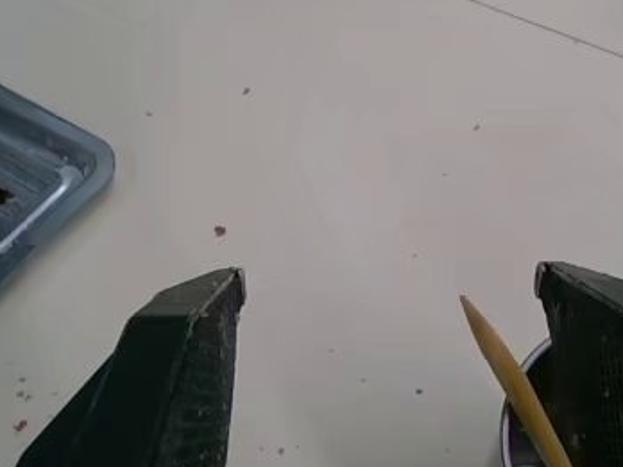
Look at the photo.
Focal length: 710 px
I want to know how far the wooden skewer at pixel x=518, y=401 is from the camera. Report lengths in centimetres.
15.1
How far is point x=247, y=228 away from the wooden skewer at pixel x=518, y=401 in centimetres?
15.1
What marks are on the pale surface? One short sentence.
It has small, dark reddish-brown specks scattered across it.
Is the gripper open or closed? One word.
Open
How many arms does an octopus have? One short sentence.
An octopus has eight arms.
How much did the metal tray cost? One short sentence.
I can't tell the tray's price from the photo.
